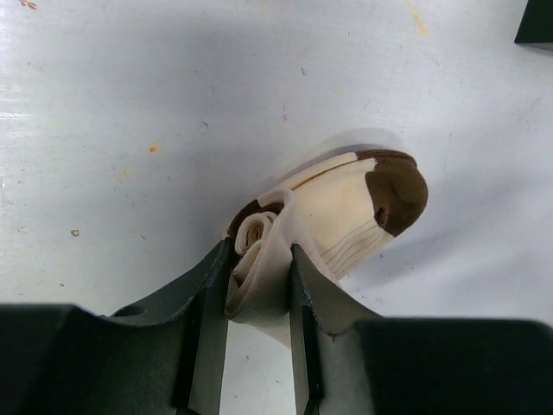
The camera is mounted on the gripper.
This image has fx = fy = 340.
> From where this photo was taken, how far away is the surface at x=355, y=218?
18.7 cm
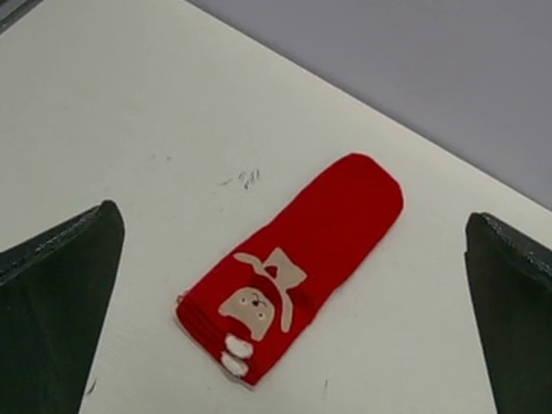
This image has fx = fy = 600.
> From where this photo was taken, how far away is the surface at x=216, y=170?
53.1 cm
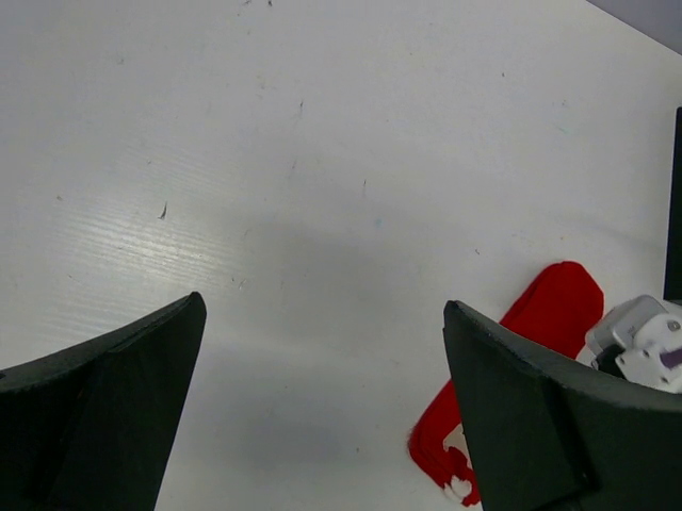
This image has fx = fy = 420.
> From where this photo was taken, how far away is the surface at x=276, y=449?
31.6 cm
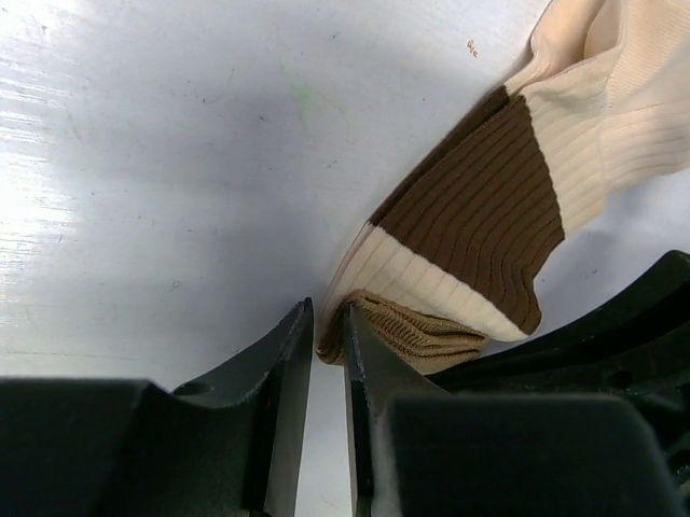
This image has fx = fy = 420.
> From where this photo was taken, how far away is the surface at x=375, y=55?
13.0 cm
